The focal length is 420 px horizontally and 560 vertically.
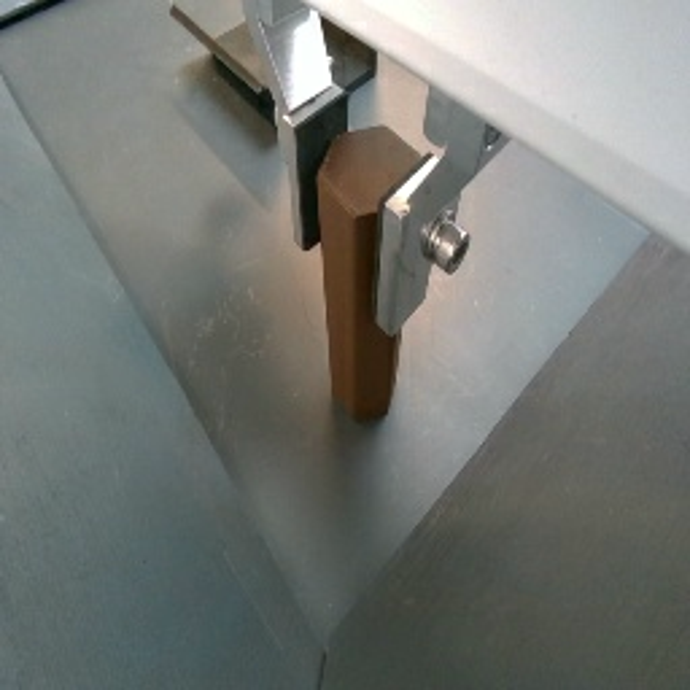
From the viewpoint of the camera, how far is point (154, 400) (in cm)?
18.6

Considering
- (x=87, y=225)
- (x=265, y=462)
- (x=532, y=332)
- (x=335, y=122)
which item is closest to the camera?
(x=335, y=122)

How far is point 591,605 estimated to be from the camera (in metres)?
0.107

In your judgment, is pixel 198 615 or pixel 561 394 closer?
pixel 198 615

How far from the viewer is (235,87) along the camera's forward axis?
0.331m

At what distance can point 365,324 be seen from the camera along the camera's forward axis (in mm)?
155

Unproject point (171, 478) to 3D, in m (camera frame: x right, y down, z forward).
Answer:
(-0.065, 0.039, 0.163)

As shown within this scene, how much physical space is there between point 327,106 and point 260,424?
0.389ft

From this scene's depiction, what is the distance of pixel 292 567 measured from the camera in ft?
0.577

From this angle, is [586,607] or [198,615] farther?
[198,615]

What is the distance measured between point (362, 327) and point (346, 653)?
0.287 ft

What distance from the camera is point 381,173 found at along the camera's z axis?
127 mm

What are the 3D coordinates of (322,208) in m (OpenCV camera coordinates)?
(-0.005, -0.032, 0.134)

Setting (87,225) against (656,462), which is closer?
(656,462)

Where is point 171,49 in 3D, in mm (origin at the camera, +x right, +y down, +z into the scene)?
(-144, -192, 361)

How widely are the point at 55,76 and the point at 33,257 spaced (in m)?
0.220

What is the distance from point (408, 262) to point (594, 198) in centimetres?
20.3

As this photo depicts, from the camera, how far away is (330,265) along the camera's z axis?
0.147 meters

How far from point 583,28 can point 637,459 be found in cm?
11.2

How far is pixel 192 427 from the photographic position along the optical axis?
188mm

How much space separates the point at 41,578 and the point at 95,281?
0.133 meters

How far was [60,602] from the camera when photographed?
0.115m

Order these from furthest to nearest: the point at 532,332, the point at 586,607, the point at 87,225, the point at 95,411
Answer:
the point at 87,225
the point at 532,332
the point at 95,411
the point at 586,607
